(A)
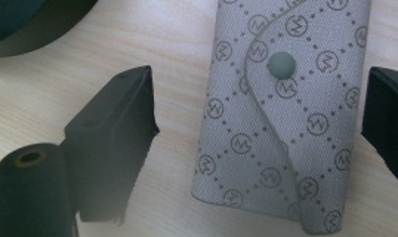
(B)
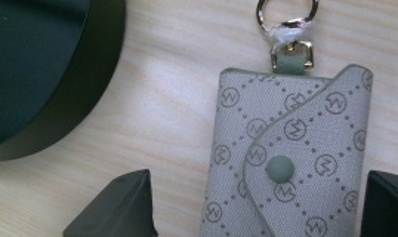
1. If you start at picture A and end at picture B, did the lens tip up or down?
up
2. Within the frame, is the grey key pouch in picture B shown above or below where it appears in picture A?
below
